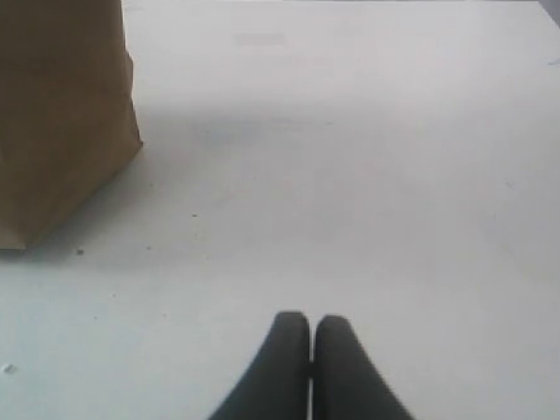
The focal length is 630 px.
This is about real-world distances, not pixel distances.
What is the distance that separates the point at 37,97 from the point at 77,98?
26 millimetres

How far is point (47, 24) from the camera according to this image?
32.8 centimetres

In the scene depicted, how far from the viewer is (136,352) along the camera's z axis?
12.42 inches

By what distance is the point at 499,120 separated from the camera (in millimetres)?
476

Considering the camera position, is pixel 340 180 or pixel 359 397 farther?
pixel 340 180

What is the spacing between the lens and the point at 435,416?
10.87 inches

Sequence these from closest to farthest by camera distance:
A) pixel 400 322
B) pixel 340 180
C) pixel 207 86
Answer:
pixel 400 322 < pixel 340 180 < pixel 207 86

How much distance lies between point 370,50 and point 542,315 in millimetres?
344

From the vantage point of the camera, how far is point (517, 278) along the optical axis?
34.0cm

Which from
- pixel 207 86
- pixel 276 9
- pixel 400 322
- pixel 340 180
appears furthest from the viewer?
pixel 276 9

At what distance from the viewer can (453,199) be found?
0.399 metres

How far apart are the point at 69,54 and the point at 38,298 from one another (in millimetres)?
133

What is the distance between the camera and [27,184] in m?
0.355

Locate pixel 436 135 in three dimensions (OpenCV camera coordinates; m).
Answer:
(0.116, -0.055, 0.462)

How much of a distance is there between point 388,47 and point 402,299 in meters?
0.331

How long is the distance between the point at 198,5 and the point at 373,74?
0.849 feet

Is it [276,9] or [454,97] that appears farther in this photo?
[276,9]

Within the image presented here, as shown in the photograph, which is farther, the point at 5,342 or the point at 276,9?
the point at 276,9

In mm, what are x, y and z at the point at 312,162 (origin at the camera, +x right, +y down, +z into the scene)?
(23, -33, 442)

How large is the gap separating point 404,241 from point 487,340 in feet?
0.267

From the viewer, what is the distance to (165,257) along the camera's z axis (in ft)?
1.217

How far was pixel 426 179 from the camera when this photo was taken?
0.418 m

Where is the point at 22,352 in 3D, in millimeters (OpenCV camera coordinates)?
(-126, 70, 320)
